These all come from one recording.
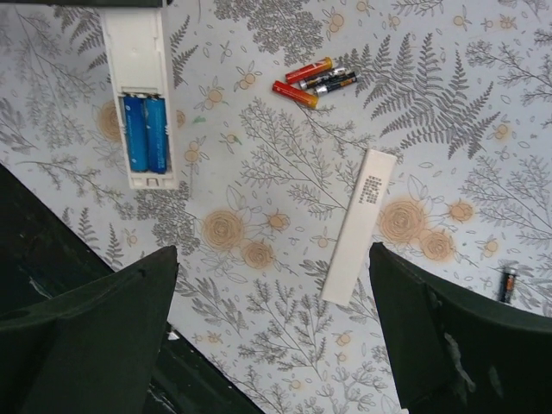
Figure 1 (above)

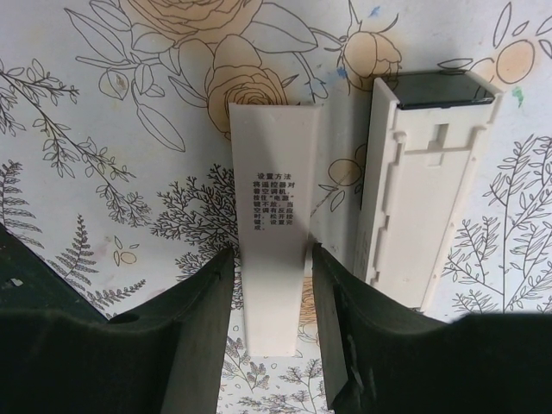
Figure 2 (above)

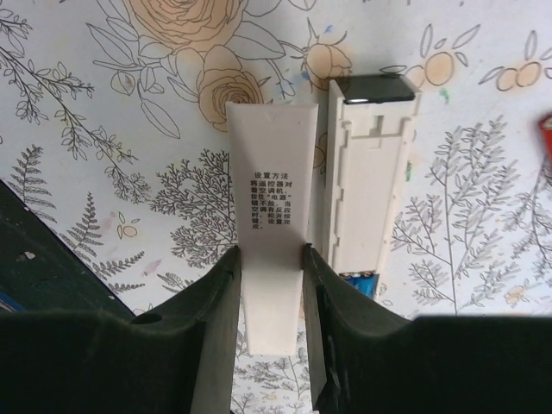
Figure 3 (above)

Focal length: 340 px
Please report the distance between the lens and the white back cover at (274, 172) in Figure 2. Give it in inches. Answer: 4.7 in.
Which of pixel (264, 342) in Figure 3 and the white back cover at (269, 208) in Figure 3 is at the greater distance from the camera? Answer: Pixel (264, 342) in Figure 3.
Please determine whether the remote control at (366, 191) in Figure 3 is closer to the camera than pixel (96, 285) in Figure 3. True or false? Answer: True.
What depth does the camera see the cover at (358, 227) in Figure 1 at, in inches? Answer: 12.6 in.
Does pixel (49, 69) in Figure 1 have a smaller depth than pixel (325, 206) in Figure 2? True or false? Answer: False.
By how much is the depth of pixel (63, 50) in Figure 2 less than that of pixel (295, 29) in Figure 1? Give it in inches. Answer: 8.3 in.
